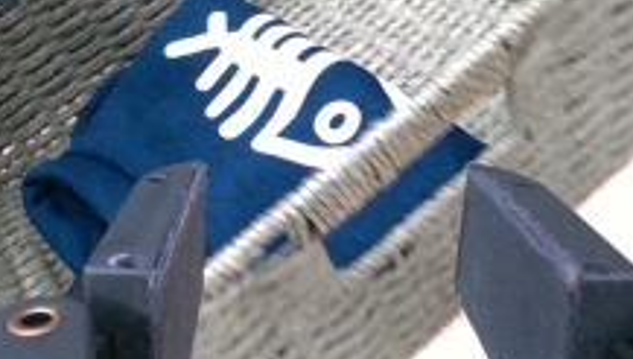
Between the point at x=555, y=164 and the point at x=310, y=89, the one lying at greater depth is the point at x=310, y=89.
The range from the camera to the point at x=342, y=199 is 18.8 cm.
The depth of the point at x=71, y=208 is 30.0 cm.
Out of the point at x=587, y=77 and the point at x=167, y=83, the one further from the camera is the point at x=167, y=83.
